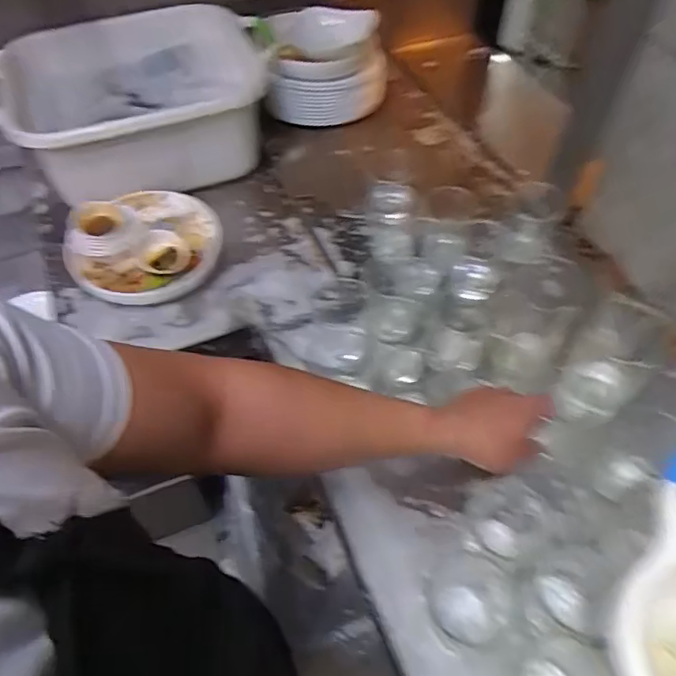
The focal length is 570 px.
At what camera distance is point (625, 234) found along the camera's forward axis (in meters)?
0.80

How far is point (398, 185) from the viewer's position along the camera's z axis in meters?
0.90

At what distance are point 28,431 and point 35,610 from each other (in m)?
0.07

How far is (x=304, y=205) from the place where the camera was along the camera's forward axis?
0.95 m

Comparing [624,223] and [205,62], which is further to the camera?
[205,62]

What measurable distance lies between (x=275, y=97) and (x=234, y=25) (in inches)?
5.01

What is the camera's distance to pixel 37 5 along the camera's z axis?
3.073 ft

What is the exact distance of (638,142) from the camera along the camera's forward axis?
0.73 metres

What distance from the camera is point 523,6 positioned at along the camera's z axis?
241.7cm

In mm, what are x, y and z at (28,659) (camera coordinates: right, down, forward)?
(-113, 118, 202)

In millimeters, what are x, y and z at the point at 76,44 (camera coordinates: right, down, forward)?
(-455, -509, 988)

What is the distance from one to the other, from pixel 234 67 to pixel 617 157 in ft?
2.08

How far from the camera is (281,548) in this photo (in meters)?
0.90

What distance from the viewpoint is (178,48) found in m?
1.00

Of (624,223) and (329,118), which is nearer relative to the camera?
(624,223)

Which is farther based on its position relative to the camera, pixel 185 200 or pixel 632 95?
pixel 185 200

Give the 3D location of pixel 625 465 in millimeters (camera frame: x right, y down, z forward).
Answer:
(318, 141, 630)

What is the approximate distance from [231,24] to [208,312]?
49.9cm

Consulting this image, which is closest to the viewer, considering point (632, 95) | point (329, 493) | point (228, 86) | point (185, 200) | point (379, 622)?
point (379, 622)

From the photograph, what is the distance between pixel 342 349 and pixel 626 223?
1.403ft

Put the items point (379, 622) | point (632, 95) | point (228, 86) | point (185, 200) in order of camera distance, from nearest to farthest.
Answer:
1. point (379, 622)
2. point (632, 95)
3. point (185, 200)
4. point (228, 86)

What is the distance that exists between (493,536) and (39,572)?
0.50 metres

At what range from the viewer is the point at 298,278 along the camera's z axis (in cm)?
86.6
